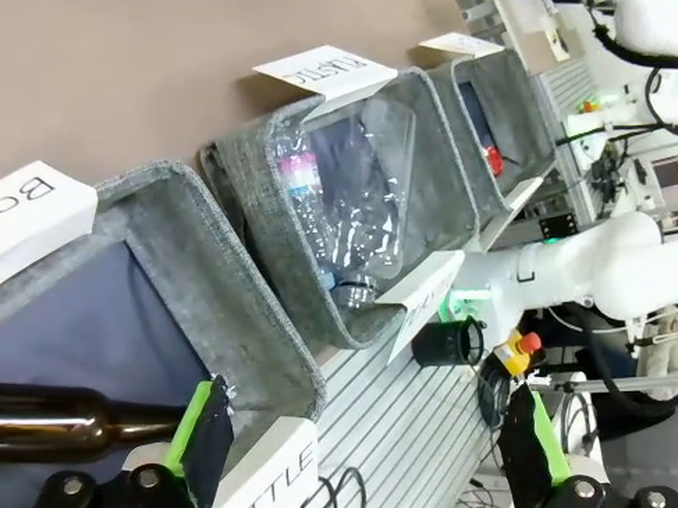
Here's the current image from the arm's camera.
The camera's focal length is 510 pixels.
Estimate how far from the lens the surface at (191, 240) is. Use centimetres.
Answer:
around 37.9 centimetres
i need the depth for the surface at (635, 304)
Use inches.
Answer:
around 28.0 inches
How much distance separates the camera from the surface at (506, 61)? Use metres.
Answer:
around 0.811 metres
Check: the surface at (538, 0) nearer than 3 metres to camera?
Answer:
yes
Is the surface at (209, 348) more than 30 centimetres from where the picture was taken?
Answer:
yes
